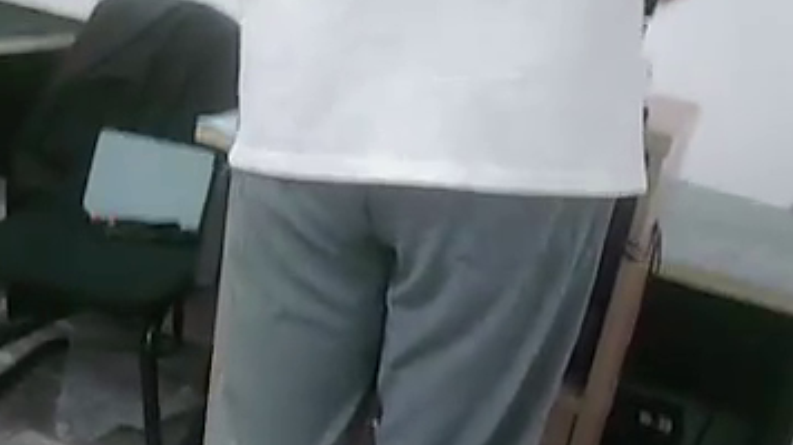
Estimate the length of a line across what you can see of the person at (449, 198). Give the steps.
Actual size ≈ 33.3 cm
Edges: (234, 181), (609, 212)
Size in pixels = √((609 - 234)² + (212 - 181)²) = 376 px
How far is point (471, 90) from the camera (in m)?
0.77
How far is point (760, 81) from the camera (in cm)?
152.4
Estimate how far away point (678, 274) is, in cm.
130.6
